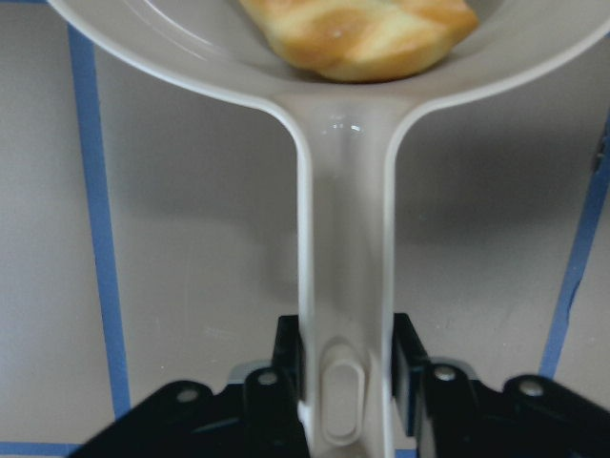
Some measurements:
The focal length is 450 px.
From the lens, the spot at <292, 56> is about 15.6 cm away.
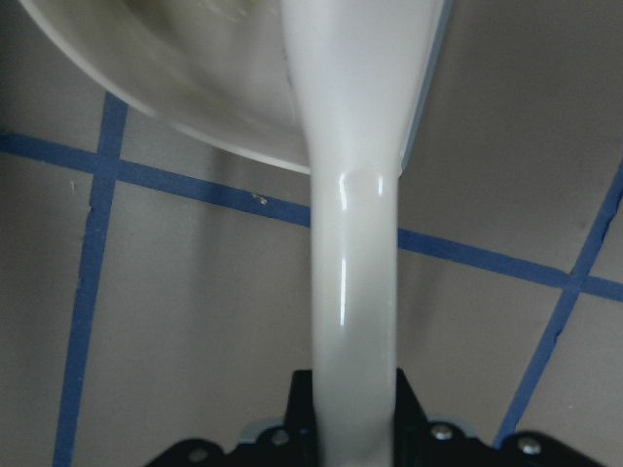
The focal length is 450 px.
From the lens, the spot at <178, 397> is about 24.0 cm away.
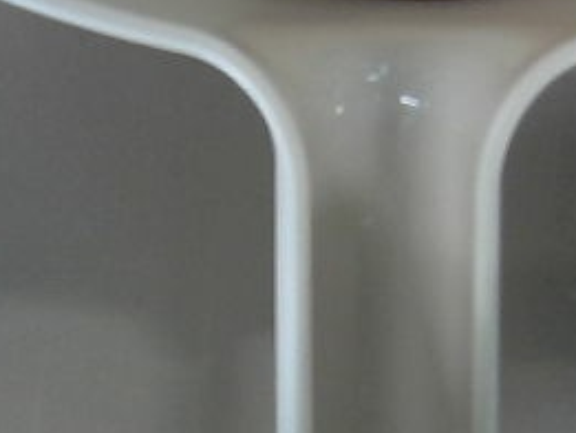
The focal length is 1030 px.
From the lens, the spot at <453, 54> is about 14.1 cm away.
